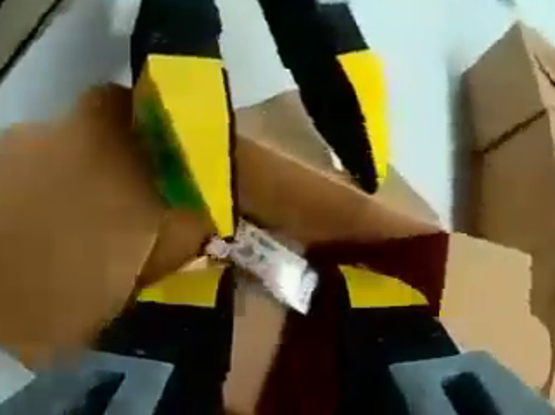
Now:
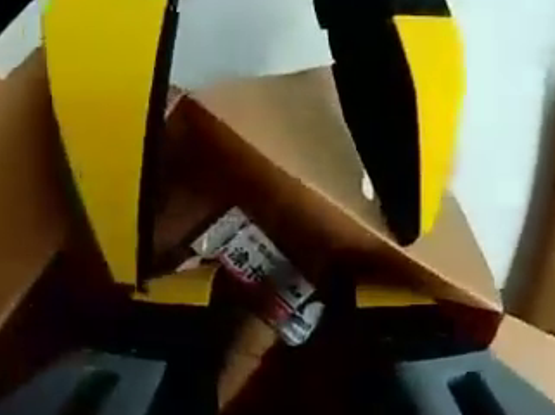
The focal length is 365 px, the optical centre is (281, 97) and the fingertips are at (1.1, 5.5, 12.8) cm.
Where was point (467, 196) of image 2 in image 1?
[403, 174]
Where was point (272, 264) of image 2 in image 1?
[271, 250]
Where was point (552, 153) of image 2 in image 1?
[465, 133]
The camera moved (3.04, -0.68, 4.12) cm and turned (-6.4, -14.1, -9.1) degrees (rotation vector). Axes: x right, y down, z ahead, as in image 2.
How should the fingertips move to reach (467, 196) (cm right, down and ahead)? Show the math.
Match in image 1: (403, 174)
Lens distortion: too large to triangulate
Depth by eye ≈ 16.6 cm
Right of the camera ≈ 9.6 cm
Down from the camera ≈ 5.1 cm
Offset = (right, down, depth) − fingertips = (9.6, 5.1, 16.6) − (1.1, 5.5, 12.8) = (8.5, -0.4, 3.8) cm
Is that point where the fingertips would close? no
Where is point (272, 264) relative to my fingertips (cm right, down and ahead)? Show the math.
Match in image 1: (271, 250)
Lens distortion: large, but it has little effect on this depth
With the camera's turn undone = (271, 250) rotated by (6.4, 14.1, 9.1) degrees = (340, 210)
Parallax in x = 340 − 272 = 68 px
Pixels from centre = 340 − 281 = 59 px
Depth = (focal length × move right − pixels from centre × move ahead) / parallax = (365 × 3.04 − 59 × 4.12) / 68 = (1109.6 − 243.08) / 68 = 866.52 / 68 = 12.7 cm
Right of the camera ≈ -0.3 cm
Down from the camera ≈ 6.3 cm
Offset = (right, down, depth) − fingertips = (-0.3, 6.3, 12.7) − (1.1, 5.5, 12.8) = (-1.4, 0.8, -0.1) cm
Is that point where the fingertips would close? yes
